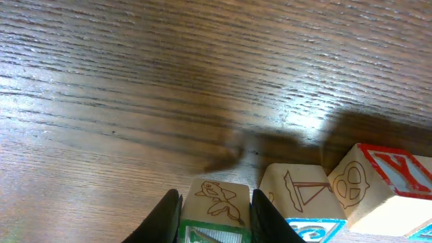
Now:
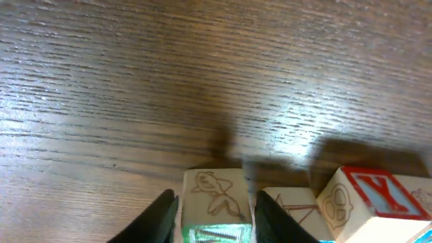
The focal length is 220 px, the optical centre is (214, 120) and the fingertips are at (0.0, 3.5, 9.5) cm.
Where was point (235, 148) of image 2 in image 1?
[245, 117]
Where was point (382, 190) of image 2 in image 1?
[401, 169]
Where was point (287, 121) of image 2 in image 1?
[305, 88]
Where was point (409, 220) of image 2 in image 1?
[429, 200]
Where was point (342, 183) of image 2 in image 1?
[358, 160]
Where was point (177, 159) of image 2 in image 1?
[181, 128]
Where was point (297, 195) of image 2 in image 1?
[307, 172]
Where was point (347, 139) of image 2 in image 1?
[368, 112]
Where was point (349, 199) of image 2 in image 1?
[365, 177]
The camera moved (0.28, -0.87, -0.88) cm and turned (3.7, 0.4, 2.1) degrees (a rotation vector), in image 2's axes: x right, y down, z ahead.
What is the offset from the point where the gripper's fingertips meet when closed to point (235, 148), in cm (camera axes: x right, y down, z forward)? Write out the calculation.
In image 1: (245, 117)
Lens distortion: small
Corrected for the turn = (245, 117) rotated by (-3.7, -0.4, -2.1) degrees = (244, 130)
Disparity in y = 130 - 148 = -18 px
Pixels from centre = 130 - 120 = 10 px
Depth = (focal length * move down - pixels from centre * move ahead) / disparity = (220 * (-0.87) - 10 * (-0.88)) / (-18) = (-191.4 - (-8.8)) / (-18) = -182.6 / (-18) = 10.1 cm
Right of the camera = (x - centre x) * depth / focal length = (235 - 214) * 10.1 / 220 = 1.0 cm
Down from the camera = (y - centre y) * depth / focal length = (148 - 120) * 10.1 / 220 = 1.3 cm
Offset = (right, down, depth) - fingertips = (1.0, 1.3, 10.1) - (0.0, 3.5, 9.5) = (1.0, -2.2, 0.6) cm
Between the fingers? maybe
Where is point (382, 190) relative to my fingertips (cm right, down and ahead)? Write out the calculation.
In image 1: (401, 169)
Lens distortion: small
Corrected for the turn = (401, 169) rotated by (-3.7, -0.4, -2.1) degrees = (403, 177)
Disparity in x = 403 - 382 = 21 px
Pixels from centre = 403 - 214 = 189 px
Depth = (focal length * move right - pixels from centre * move ahead) / disparity = (220 * 0.28 - 189 * (-0.88)) / 21 = (61.6 - (-166.32)) / 21 = 227.92 / 21 = 10.9 cm
Right of the camera ≈ 8.5 cm
Down from the camera ≈ 3.5 cm
Offset = (right, down, depth) - fingertips = (8.5, 3.5, 10.9) - (0.0, 3.5, 9.5) = (8.5, 0.0, 1.4) cm
Between the fingers? no
